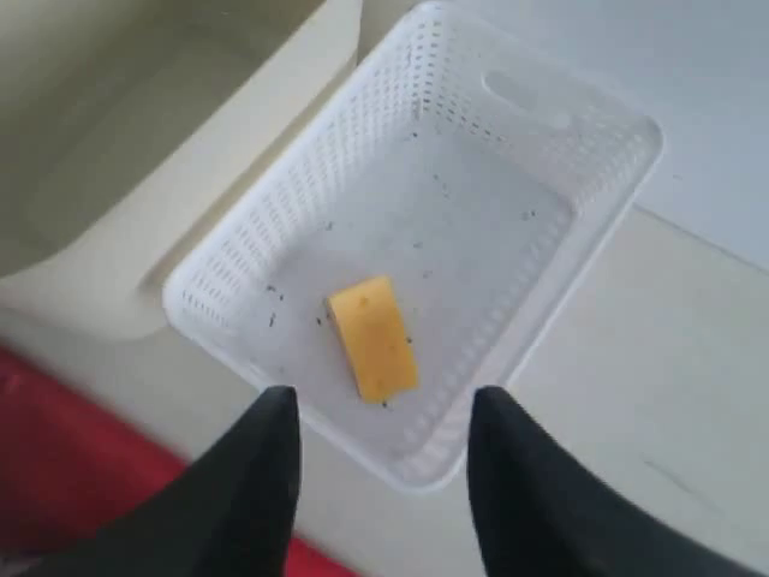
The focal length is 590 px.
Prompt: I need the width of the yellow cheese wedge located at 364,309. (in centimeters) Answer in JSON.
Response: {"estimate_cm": 3.3}

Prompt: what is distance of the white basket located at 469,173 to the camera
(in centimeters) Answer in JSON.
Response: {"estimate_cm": 36.9}

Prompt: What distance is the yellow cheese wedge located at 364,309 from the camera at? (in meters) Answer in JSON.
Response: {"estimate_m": 0.304}

